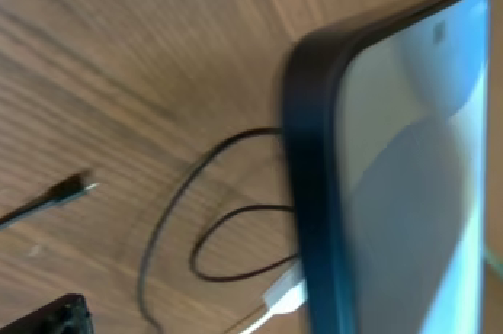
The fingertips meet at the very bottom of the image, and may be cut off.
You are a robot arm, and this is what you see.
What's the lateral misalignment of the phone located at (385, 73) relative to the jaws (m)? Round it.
0.01 m right
